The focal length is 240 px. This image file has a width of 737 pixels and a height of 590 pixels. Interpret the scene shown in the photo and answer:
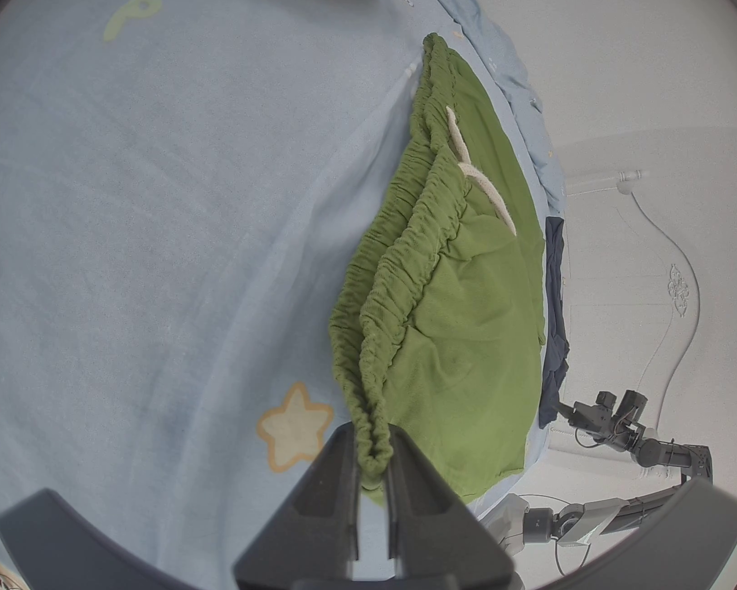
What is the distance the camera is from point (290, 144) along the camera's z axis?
8.9 centimetres

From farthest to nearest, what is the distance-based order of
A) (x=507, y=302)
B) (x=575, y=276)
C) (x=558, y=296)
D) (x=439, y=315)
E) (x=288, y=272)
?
1. (x=575, y=276)
2. (x=558, y=296)
3. (x=507, y=302)
4. (x=439, y=315)
5. (x=288, y=272)

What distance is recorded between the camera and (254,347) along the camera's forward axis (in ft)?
0.253

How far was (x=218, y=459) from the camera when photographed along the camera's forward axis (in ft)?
0.206

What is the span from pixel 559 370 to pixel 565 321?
1.461ft

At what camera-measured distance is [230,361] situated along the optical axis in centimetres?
7.1

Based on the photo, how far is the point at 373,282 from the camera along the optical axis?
102 millimetres

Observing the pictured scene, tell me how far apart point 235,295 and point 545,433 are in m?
0.975

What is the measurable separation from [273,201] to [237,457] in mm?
97

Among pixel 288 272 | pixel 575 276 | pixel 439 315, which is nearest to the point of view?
pixel 288 272

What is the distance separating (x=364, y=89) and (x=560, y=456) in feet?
3.752

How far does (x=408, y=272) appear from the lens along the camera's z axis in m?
0.102

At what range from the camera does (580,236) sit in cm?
90.3

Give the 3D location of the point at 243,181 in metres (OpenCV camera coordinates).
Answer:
(-0.046, -0.042, 0.076)

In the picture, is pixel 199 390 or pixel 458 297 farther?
pixel 458 297

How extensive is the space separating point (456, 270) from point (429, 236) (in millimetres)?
27

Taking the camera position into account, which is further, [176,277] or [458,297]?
[458,297]

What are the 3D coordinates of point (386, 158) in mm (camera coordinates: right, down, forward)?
(11, -81, 128)

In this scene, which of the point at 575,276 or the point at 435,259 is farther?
the point at 575,276

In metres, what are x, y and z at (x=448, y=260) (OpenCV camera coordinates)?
(0.042, -0.018, 0.119)

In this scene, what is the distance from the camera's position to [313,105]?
9.5 centimetres

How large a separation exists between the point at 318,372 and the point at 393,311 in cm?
4.1

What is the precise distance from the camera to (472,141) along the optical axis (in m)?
0.164
